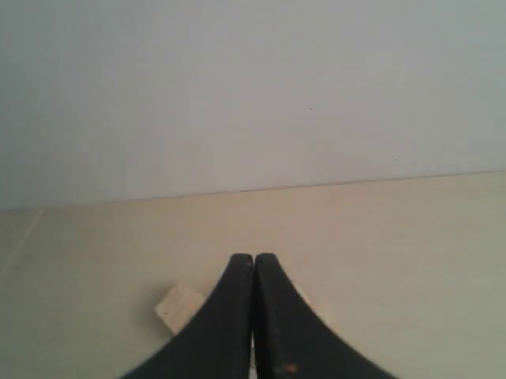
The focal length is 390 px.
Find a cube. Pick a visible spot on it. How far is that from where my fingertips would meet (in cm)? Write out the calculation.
Where the fingertips would meet: pixel (257, 283), depth ≈ 12.0 cm
Cube: pixel (179, 307), depth ≈ 60.3 cm
Ahead = object depth - fingertip depth = 60.3 - 12.0 = 48.3 cm
Right of the fingertips ≈ -11.4 cm
Down from the fingertips ≈ 17.3 cm
Distance = √(ahead² + right² + down²) = √(48.3² + (-11.4)² + 17.3²) = 52.6 cm
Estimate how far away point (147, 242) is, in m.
0.765
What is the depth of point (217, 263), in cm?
66.0
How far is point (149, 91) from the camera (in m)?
0.599
